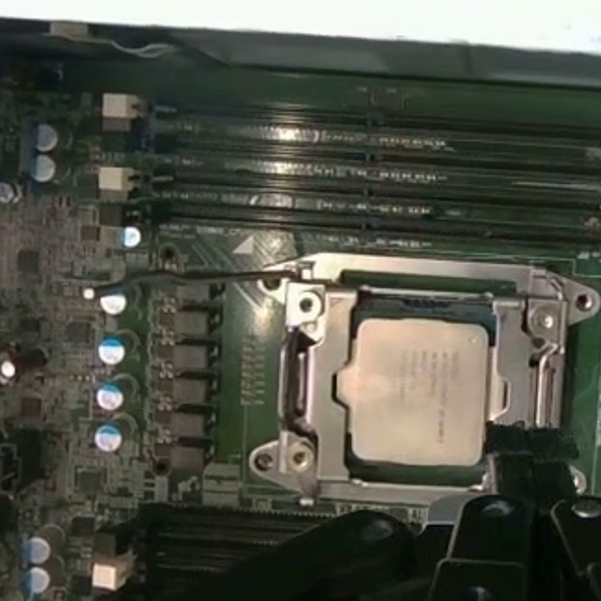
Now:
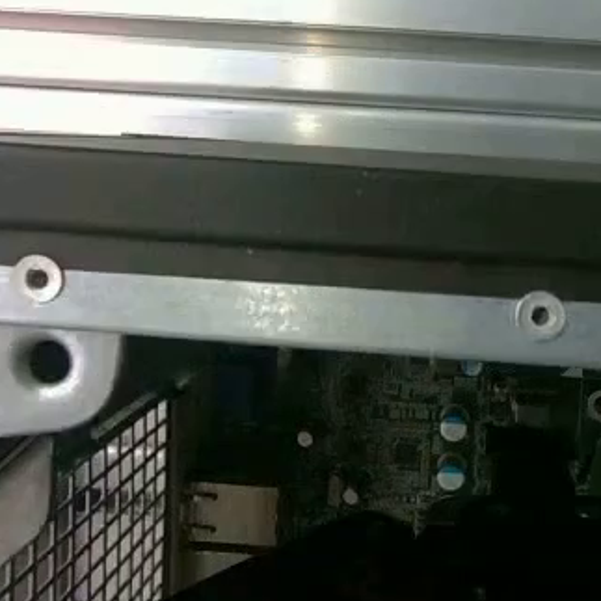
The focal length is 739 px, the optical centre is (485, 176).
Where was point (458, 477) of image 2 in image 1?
[119, 350]
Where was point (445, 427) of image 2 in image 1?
[107, 300]
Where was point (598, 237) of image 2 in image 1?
moved
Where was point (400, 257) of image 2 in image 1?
moved
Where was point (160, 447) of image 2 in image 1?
out of view
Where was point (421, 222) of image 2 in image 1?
moved
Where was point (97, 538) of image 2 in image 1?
out of view
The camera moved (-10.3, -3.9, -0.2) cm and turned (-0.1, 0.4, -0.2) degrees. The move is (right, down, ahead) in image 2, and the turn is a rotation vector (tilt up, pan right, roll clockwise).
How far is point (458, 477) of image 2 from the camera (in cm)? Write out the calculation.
Match in image 1: (119, 350)
Lens distortion: small
Without the rotation = (119, 350) rotated by (0.1, -0.4, 0.2) degrees = (112, 348)
Parallax in x = 112 − 458 = -346 px
Pixels from centre = 112 − 485 = -373 px
Depth = (focal length × move right − pixels from centre × move ahead) ÷ parallax = (739 × (-10.3) − (-373) × (-0.2)) ÷ (-346) = (-7611.7 − 74.6) ÷ (-346) = -7686.3 ÷ (-346) = 22.2 cm
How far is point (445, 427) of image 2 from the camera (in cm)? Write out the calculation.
Match in image 1: (107, 300)
Lens distortion: small
Without the rotation = (107, 300) rotated by (0.1, -0.4, 0.2) degrees = (100, 298)
Parallax in x = 100 − 445 = -345 px
Pixels from centre = 100 − 485 = -385 px
Depth = (focal length × move right − pixels from centre × move ahead) ÷ parallax = (739 × (-10.3) − (-385) × (-0.2)) ÷ (-345) = (-7611.7 − 77) ÷ (-345) = -7688.7 ÷ (-345) = 22.3 cm
